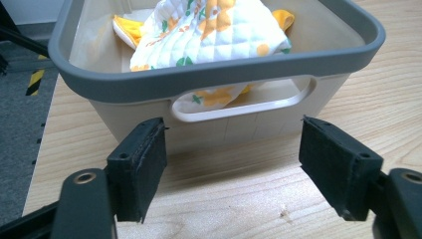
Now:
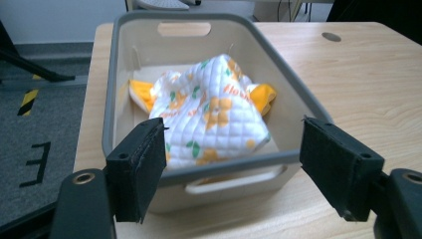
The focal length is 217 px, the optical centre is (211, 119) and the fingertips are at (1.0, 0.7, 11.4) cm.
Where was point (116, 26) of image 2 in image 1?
out of view
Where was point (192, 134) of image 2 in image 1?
[184, 49]
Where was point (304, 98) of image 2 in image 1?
[340, 13]
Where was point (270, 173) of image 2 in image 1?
[291, 98]
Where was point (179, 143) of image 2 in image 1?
[168, 62]
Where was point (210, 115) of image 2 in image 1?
[207, 21]
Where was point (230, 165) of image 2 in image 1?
[234, 67]
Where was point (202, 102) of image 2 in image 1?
[197, 12]
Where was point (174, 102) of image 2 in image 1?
[166, 31]
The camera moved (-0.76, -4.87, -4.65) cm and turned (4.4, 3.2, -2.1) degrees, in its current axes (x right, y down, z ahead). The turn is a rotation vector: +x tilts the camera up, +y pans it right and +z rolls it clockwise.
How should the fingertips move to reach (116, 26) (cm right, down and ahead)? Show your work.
In image 1: out of view, so can't triangulate
Estimated depth ≈ 26.9 cm
Right of the camera ≈ -11.8 cm
Down from the camera ≈ -11.7 cm
From the fingertips = (right, down, depth) - fingertips = (-11.8, -11.7, 26.9) - (1.0, 0.7, 11.4) = (-12.8, -12.4, 15.5) cm
Would the fingertips close on that exact spot? no
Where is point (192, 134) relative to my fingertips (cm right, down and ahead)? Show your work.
In image 1: (184, 49)
Lens distortion: small
Without the rotation = (184, 49) rotated by (-4.4, -3.2, 2.1) degrees = (175, 65)
Disparity in y = 65 - 134 = -69 px
Pixels from centre = 65 - 119 = -54 px
Depth = (focal length × move down - pixels from centre × move ahead) / disparity = (217 × (-4.87) - (-54) × (-4.65)) / (-69) = (-1056.79 - 251.1) / (-69) = -1307.89 / (-69) = 19.0 cm
Right of the camera = (x - centre x) × depth / focal length = (192 - 211) × 19.0 / 217 = -1.7 cm
Down from the camera = (y - centre y) × depth / focal length = (134 - 119) × 19.0 / 217 = 1.3 cm
From the fingertips = (right, down, depth) - fingertips = (-1.7, 1.3, 19.0) - (1.0, 0.7, 11.4) = (-2.7, 0.6, 7.6) cm
Would the fingertips close on that exact spot? no
